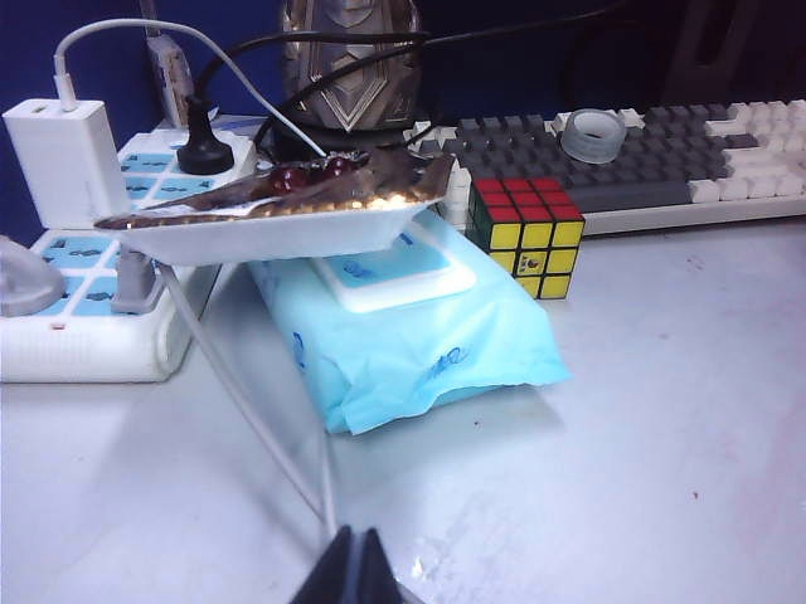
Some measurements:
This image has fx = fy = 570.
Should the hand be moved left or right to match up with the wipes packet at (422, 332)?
right
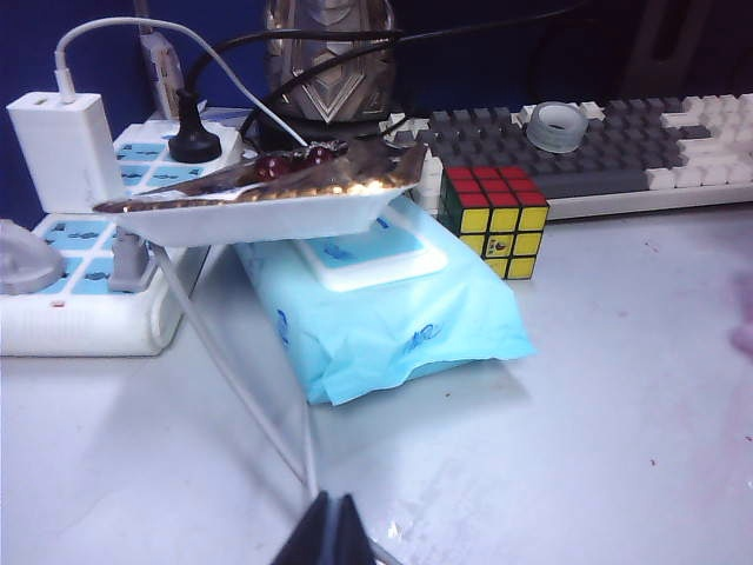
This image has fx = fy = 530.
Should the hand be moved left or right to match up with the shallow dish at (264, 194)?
left
